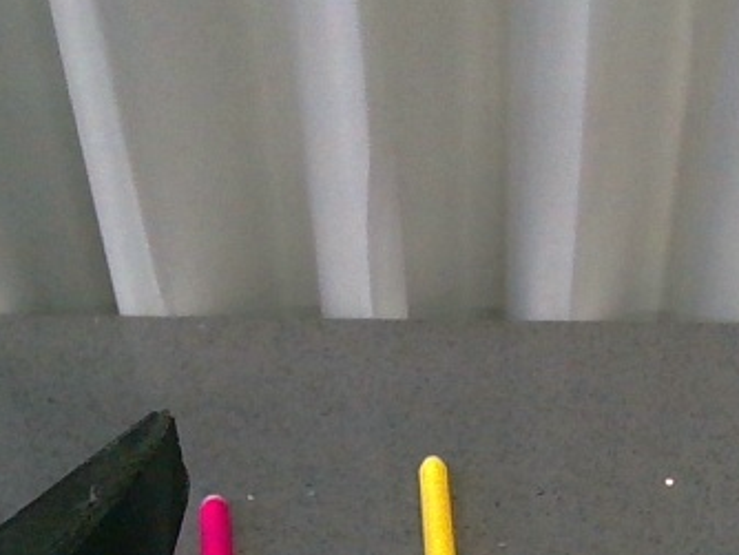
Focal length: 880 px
Taken left-right from the claw, the pink pen is located 0.14 m to the left.
